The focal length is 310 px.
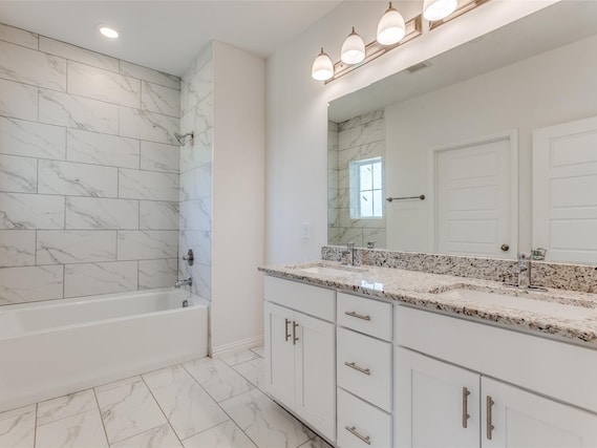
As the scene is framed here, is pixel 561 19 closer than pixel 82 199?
Yes

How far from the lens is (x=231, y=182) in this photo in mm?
2695

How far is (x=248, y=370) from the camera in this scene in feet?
7.66

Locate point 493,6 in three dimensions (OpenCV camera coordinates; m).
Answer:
(0.89, -1.00, 1.47)

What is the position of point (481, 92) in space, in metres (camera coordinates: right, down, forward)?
(0.87, -0.63, 1.52)

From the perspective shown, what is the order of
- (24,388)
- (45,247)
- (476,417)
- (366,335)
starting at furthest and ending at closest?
(45,247), (24,388), (366,335), (476,417)

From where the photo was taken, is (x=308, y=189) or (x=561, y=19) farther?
(x=308, y=189)

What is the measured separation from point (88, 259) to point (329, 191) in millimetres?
2221

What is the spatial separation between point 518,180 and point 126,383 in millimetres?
2618

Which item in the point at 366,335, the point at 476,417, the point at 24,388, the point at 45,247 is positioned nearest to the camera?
the point at 476,417

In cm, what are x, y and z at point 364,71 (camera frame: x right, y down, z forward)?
(43, -100, 204)

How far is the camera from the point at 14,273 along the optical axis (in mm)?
2355

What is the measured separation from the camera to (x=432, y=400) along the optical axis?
42.7 inches

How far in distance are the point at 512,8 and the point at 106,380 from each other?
3.13 metres

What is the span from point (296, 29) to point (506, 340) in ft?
8.28

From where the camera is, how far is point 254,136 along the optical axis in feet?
9.33

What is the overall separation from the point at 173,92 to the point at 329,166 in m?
2.02

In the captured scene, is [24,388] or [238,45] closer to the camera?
[24,388]

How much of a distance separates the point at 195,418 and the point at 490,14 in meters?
2.56

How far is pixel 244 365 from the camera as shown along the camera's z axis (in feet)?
7.95

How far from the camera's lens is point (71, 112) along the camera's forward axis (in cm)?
261

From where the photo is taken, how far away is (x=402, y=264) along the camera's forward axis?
182 centimetres

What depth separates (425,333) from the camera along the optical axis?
43.5 inches
